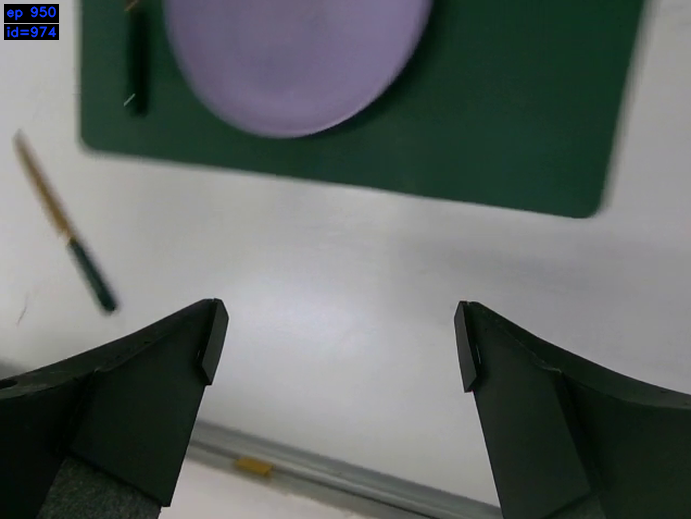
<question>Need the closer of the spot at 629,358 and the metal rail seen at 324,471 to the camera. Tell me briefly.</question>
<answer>It's the spot at 629,358.</answer>
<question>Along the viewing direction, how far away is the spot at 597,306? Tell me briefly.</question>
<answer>Estimated at 31.6cm.</answer>
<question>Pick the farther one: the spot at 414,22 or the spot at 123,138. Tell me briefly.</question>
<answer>The spot at 123,138 sits farther back.</answer>
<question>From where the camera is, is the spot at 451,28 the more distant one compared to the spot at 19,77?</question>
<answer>nope</answer>
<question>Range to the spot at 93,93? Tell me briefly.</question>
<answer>Approximately 38.6cm.</answer>
